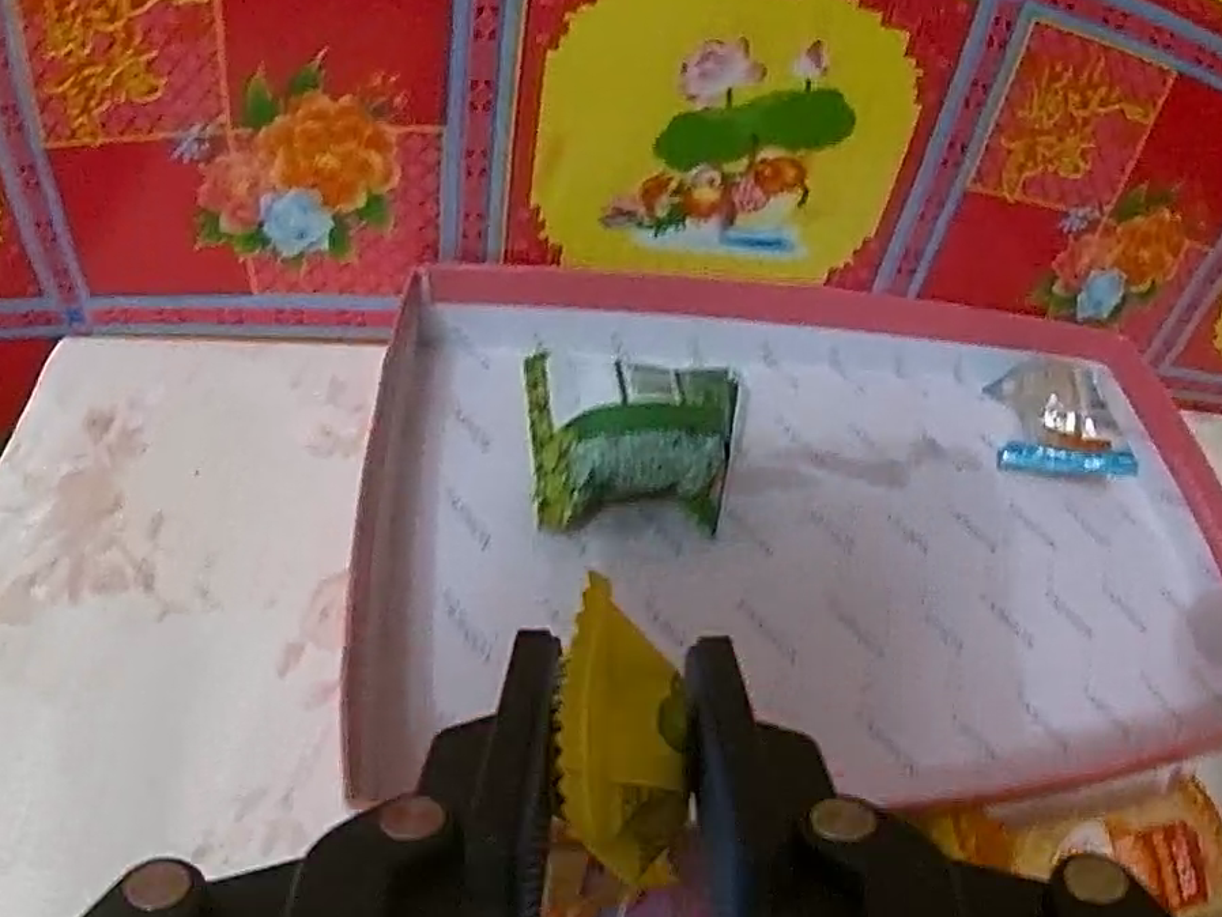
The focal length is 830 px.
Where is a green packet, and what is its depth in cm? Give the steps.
Location: (636, 441)
Edges: (529, 439), (729, 458)
Size in pixels = sqrt((729 - 529)**2 + (458 - 439)**2) = 201 px
Actual size ~ 5.6 cm
Distance from the camera = focal length * actual size / size in pixels = 830 * 5.6 / 201 = 23.1 cm
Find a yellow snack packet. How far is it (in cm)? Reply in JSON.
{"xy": [615, 740], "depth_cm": 9.4}
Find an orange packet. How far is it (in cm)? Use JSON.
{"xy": [1180, 856], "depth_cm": 16.2}
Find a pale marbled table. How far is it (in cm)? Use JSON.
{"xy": [132, 604], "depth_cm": 19.5}
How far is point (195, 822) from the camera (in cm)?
16.1
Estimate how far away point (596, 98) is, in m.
0.224
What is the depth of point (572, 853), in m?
0.159
